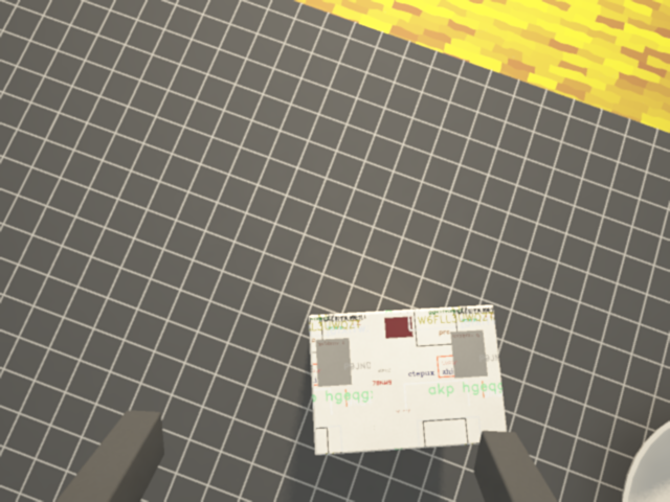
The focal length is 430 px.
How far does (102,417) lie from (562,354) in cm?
31.0

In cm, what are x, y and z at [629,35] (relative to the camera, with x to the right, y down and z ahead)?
(77.1, -56.5, 112.7)

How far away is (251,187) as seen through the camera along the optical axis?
0.306 meters

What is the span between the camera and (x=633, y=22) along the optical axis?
113.2 centimetres

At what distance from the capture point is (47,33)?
1.045 feet

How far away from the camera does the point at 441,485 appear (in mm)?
280

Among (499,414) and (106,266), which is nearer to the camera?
(499,414)

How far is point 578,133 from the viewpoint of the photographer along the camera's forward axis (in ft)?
1.048

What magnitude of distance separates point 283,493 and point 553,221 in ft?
0.858

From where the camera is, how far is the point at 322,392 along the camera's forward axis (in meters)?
0.191

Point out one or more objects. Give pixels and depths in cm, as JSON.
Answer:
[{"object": "box", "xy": [404, 379], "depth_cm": 19.3}]

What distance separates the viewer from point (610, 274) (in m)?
0.304

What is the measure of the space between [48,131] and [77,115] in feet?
0.076

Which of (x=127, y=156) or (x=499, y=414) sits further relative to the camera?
(x=127, y=156)

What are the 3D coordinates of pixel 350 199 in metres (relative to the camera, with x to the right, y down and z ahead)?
(0.011, -0.037, 0.307)

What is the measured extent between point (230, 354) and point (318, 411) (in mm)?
117

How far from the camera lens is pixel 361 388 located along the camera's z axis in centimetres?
19.2
